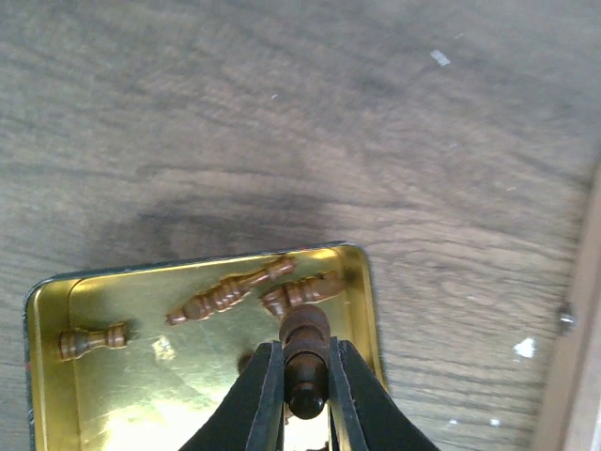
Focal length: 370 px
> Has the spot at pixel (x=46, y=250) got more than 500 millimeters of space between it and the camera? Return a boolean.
False
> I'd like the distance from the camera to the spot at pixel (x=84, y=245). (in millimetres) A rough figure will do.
224
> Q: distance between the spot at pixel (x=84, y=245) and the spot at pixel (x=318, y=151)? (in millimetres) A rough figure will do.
164
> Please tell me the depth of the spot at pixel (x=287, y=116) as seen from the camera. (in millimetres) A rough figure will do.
261
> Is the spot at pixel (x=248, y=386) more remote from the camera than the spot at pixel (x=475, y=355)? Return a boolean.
False
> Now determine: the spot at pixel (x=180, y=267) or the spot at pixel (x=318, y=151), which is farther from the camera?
spot at pixel (x=318, y=151)
